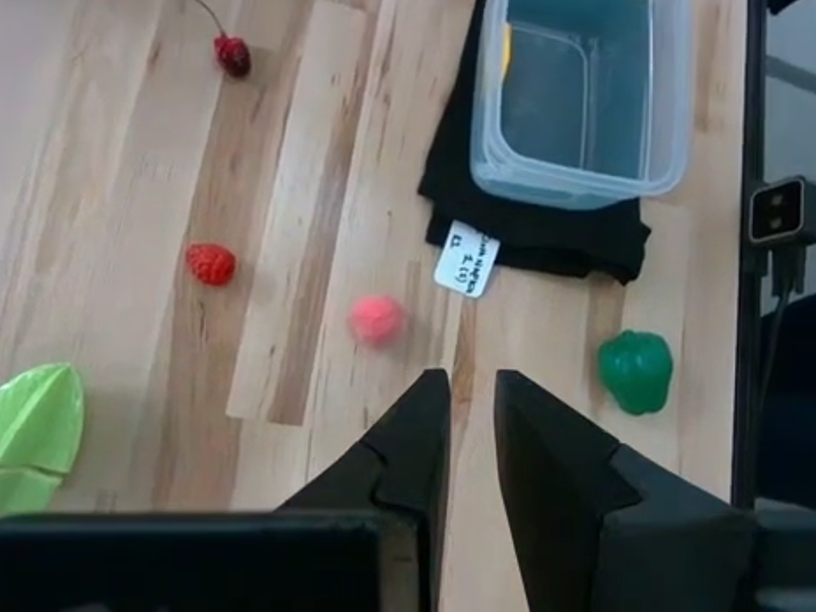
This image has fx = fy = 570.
Input: Move the end effector until it points at the cherry near [229, 55] — how far in each direction, sideways and vertical (inches)?
Output: Correction is 5.2in left and 3.1in up.
Input: How far are the tips of the gripper jaws from the white tag near [470, 262] (inches)?
Output: About 10.9in.
Input: Find the left/right offset of the green pepper near [635, 370] relative to the tips of the gripper. Report lengths in inches.
Output: Should be 4.8in right.
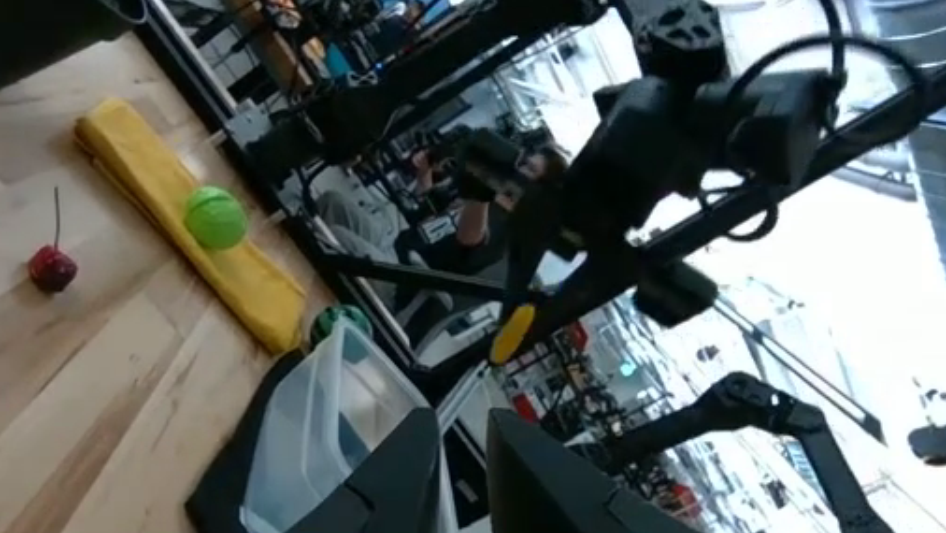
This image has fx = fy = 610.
Input: How far are the tips of the gripper jaws from the green ball near [214, 216] (inches)?
Output: About 16.8in.
Input: Find the left/right offset of the cherry near [53, 268] relative to the tips of the gripper. Report lengths in inches.
Output: Should be 7.9in left.
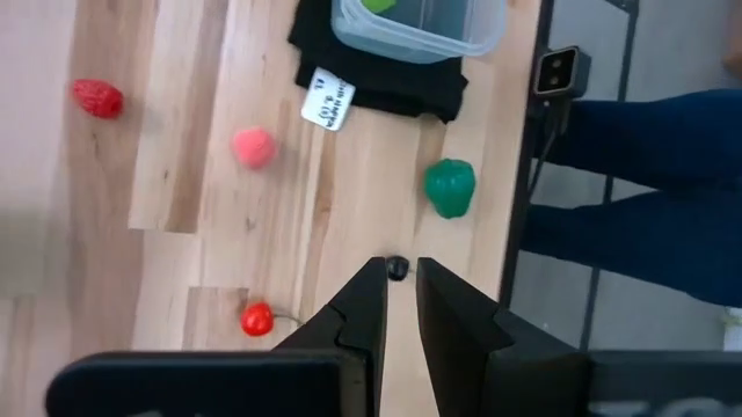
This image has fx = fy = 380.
Input: How far are the tips of the gripper jaws from the small dark berry near [398, 269] (inches)?
Output: About 9.5in.
